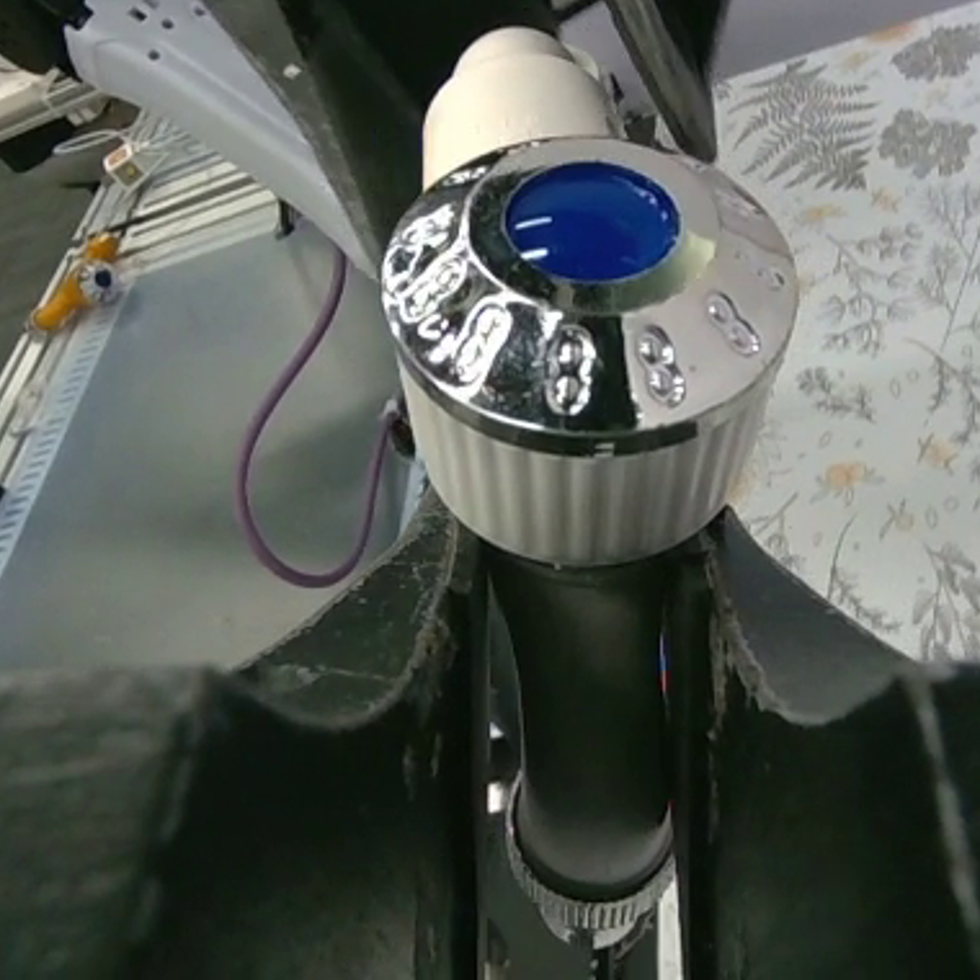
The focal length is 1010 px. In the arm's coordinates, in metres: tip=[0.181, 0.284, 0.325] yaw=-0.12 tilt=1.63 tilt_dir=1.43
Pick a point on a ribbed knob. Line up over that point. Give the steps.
Ribbed knob: pixel (589, 295)
Going straight down, the gripper lands at: (897, 956)
Offset right in the picture ≈ 0.022 m, ignoring height (the point only appears left of the landing spot because of the viewpoint)
Offset up in the picture ≈ -0.026 m, ignoring height (the point only appears above the landing spot because of the viewpoint)
Picture right, in the arm's axes = (cos(yaw), sin(yaw)) = (cos(-0.12), sin(-0.12)) = (0.993, -0.120)
Picture up, in the arm's axes = (-sin(yaw), cos(yaw)) = (0.120, 0.993)
Move = offset right * picture right + offset up * picture up = 0.022 * (0.993, -0.120) + (-0.026) * (0.120, 0.993) = (0.019, -0.028) m
Target = tip + move = (0.181, 0.284) + (0.019, -0.028) = (0.200, 0.256) m
Distance to move = sqrt(0.019^2 + (-0.028)^2) = 0.034 m
Lined up before the move (within 0.02 m)? 0.034 >= 0.02, so no
